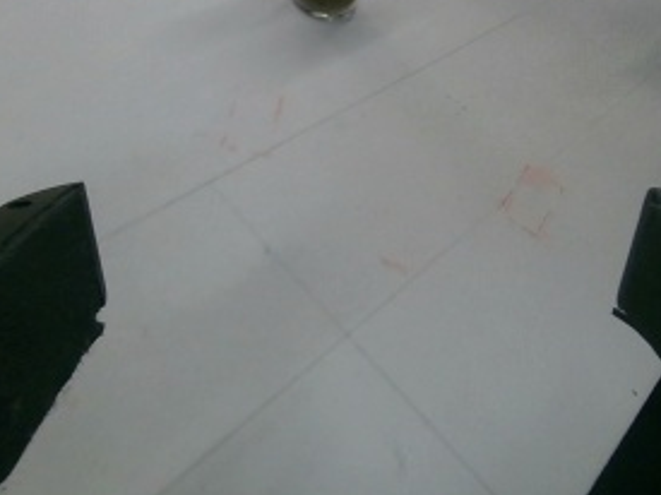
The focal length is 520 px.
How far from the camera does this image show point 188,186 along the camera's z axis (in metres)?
0.231

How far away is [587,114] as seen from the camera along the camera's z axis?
0.330 m

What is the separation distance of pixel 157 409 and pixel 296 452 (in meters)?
0.051

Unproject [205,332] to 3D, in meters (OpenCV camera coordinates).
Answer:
(-0.048, 0.033, 0.198)

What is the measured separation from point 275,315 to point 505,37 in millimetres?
262

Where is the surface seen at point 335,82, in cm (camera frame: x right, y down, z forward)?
(0.3, -9.1, 28.9)

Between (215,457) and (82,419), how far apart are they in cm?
4.6

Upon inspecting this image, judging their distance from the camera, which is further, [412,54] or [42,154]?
[412,54]

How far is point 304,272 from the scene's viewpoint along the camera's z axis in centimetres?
22.2

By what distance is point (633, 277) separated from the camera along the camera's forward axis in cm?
8.4

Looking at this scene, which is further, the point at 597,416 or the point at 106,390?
the point at 597,416

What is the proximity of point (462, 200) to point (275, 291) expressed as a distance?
112 mm

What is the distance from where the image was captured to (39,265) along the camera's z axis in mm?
71

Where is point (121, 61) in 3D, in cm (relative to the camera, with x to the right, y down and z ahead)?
(-10.4, -9.3, 26.0)

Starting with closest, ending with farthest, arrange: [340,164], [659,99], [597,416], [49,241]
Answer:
1. [49,241]
2. [597,416]
3. [340,164]
4. [659,99]

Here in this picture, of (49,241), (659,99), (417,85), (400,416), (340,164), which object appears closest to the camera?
(49,241)

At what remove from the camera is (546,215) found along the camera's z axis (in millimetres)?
275

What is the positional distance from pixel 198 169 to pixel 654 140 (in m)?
0.286

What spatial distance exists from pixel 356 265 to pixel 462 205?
70 millimetres

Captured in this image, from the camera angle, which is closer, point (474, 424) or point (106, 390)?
point (106, 390)

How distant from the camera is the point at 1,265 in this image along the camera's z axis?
64 mm

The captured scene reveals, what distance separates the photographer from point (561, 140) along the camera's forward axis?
1.016 feet

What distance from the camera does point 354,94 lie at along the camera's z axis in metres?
0.287
